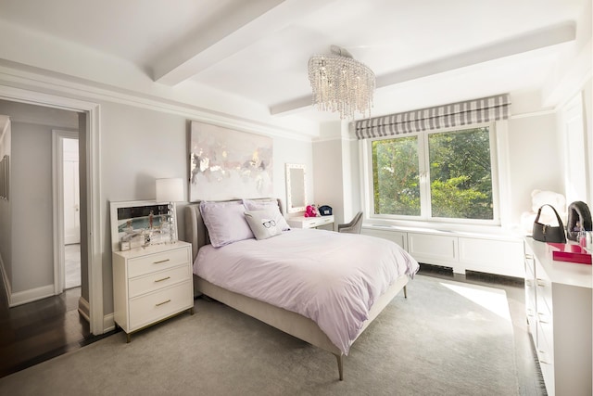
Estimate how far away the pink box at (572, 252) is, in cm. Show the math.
Endpoints: (551, 251), (591, 255)
True span ≈ 24.2 cm
Span in pixels = √((591 - 551)² + (255 - 251)²) = 40 px
Focal length ≈ 260 px
Depth = focal length · true span / span in pixels = 260 · 24.2 / 40 = 157.3 cm
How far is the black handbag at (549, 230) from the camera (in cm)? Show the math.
Endpoints: (547, 203), (547, 243)
True span ≈ 31.6 cm
Span in pixels = 243 - 203 = 40 px
Depth = focal length · true span / span in pixels = 260 · 31.6 / 40 = 205.4 cm
